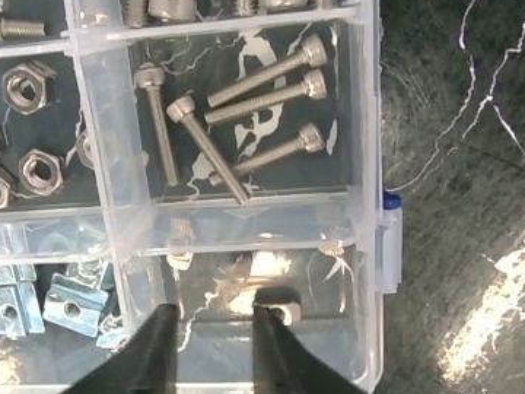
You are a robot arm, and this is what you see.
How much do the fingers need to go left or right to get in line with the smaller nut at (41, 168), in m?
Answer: Left: 0.055 metres
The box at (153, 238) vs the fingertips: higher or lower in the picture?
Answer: Higher
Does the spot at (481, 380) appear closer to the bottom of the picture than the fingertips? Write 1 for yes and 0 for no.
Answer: 1
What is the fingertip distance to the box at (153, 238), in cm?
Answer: Around 2.8 centimetres
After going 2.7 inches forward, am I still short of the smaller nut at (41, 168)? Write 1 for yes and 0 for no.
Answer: 0
